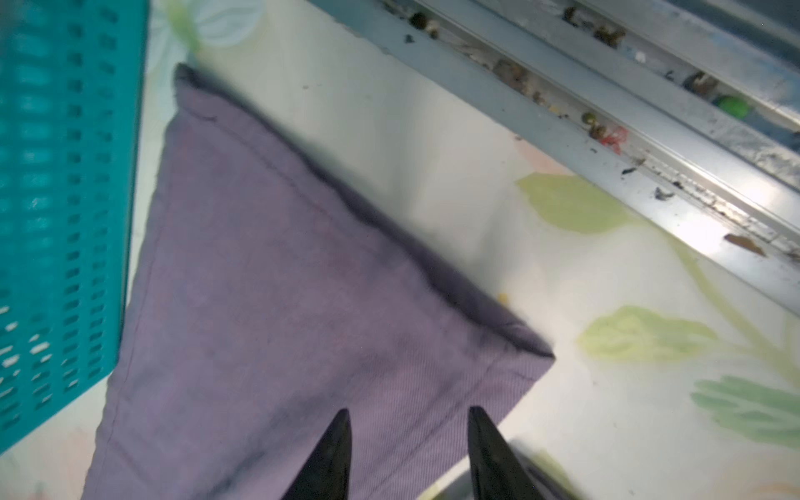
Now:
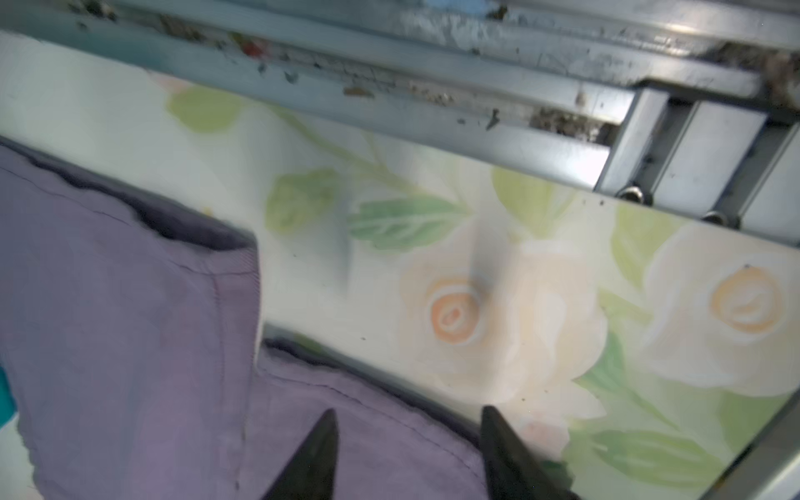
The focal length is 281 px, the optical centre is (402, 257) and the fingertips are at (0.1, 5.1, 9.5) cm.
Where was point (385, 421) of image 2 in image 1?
out of view
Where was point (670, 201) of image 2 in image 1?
out of view
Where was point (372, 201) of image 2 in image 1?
[744, 379]
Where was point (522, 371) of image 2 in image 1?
out of view
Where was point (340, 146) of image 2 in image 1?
[741, 313]
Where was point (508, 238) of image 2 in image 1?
out of view
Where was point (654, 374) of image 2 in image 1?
out of view
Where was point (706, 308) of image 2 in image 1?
out of view
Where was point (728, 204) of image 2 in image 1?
out of view
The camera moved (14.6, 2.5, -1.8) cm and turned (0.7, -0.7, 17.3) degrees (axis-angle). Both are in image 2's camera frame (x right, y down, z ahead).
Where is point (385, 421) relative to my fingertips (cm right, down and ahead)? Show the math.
In image 1: out of view, so can't triangulate
Depth ≈ 14.8 cm
Right of the camera ≈ -0.9 cm
Down from the camera ≈ 8.1 cm
Offset = (right, down, depth) − fingertips = (-0.9, 8.1, 14.8) − (0.1, 5.1, 9.5) = (-1.0, 3.0, 5.3) cm
Between the fingers? no
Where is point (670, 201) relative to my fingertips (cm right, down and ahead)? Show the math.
In image 1: out of view, so can't triangulate
Depth ≈ 10.8 cm
Right of the camera ≈ 10.3 cm
Down from the camera ≈ -2.0 cm
Offset = (right, down, depth) − fingertips = (10.3, -2.0, 10.8) − (0.1, 5.1, 9.5) = (10.2, -7.1, 1.3) cm
Between the fingers? no
